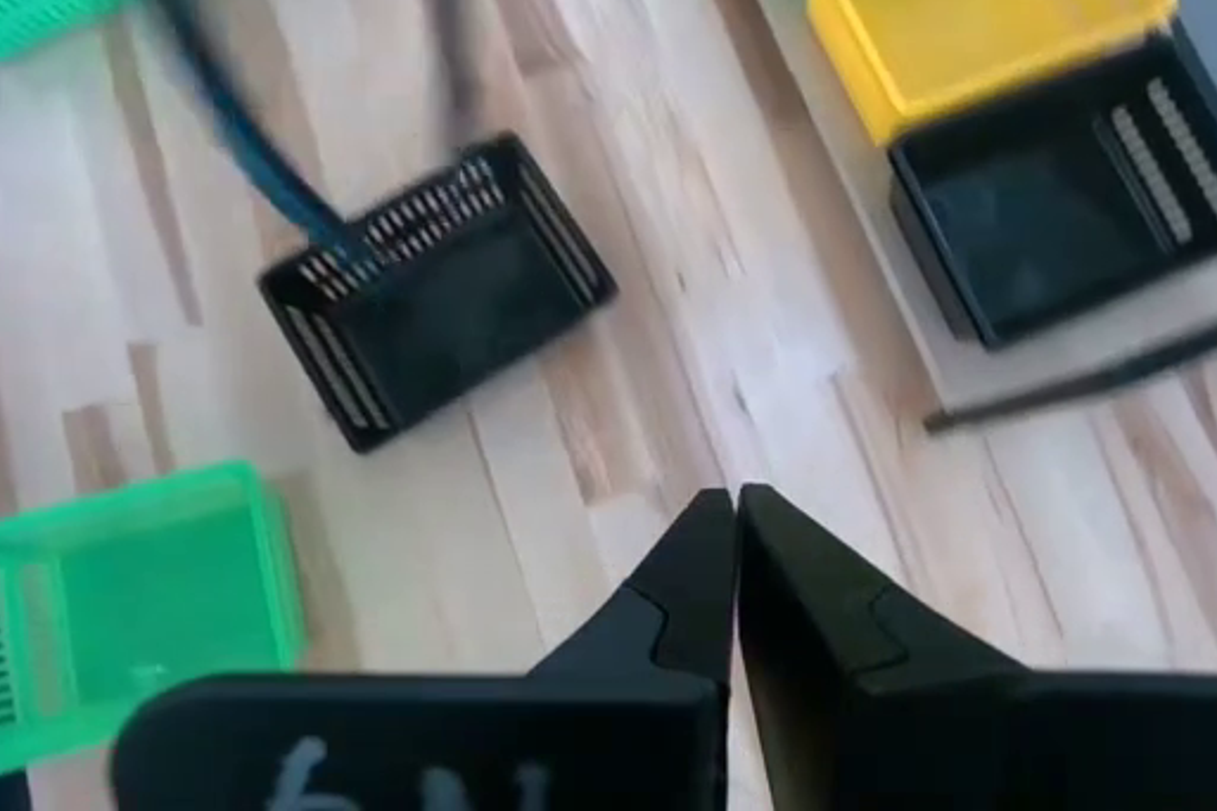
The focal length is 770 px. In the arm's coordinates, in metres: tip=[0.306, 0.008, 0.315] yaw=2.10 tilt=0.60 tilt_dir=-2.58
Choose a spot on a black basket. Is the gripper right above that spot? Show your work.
Black basket: pixel (473, 278)
Spot straight below the gripper: (694, 561)
Offset right in the picture ≈ -0.129 m
Offset up in the picture ≈ 0.160 m
Picture right, in the arm's axes = (cos(yaw), sin(yaw)) = (cos(2.10), sin(2.10)) = (-0.505, 0.863)
Picture up, in the arm's axes = (-sin(yaw), cos(yaw)) = (-0.863, -0.505)
Move = offset right × picture right + offset up × picture up = -0.129 × (-0.505, 0.863) + 0.160 × (-0.863, -0.505) = (-0.073, -0.192) m
New position = tip + move = (0.306, 0.008) + (-0.073, -0.192) = (0.233, -0.184) m
Length of the move = √((-0.073)² + (-0.192)²) = 0.205 m
Lined up (within 0.02 m)? 0.205 ≥ 0.02, so no
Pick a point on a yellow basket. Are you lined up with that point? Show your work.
Yellow basket: pixel (942, 29)
Spot straight below the gripper: (694, 561)
Offset right in the picture ≈ 0.145 m
Offset up in the picture ≈ 0.301 m
Picture right, in the arm's axes = (cos(yaw), sin(yaw)) = (cos(2.10), sin(2.10)) = (-0.505, 0.863)
Picture up, in the arm's axes = (-sin(yaw), cos(yaw)) = (-0.863, -0.505)
Move = offset right × picture right + offset up × picture up = 0.145 × (-0.505, 0.863) + 0.301 × (-0.863, -0.505) = (-0.333, -0.027) m
New position = tip + move = (0.306, 0.008) + (-0.333, -0.027) = (-0.027, -0.019) m
Length of the move = √((-0.333)² + (-0.027)²) = 0.334 m
Lined up (within 0.02 m)? 0.334 ≥ 0.02, so no
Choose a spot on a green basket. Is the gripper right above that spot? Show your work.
Green basket: pixel (119, 594)
Spot straight below the gripper: (694, 561)
Offset right in the picture ≈ -0.312 m
Offset up in the picture ≈ -0.022 m
Picture right, in the arm's axes = (cos(yaw), sin(yaw)) = (cos(2.10), sin(2.10)) = (-0.505, 0.863)
Picture up, in the arm's axes = (-sin(yaw), cos(yaw)) = (-0.863, -0.505)
Move = offset right × picture right + offset up × picture up = -0.312 × (-0.505, 0.863) + (-0.022) × (-0.863, -0.505) = (0.177, -0.258) m
New position = tip + move = (0.306, 0.008) + (0.177, -0.258) = (0.483, -0.250) m
Length of the move = √(0.177² + (-0.258)²) = 0.313 m
Lined up (within 0.02 m)? 0.313 ≥ 0.02, so no
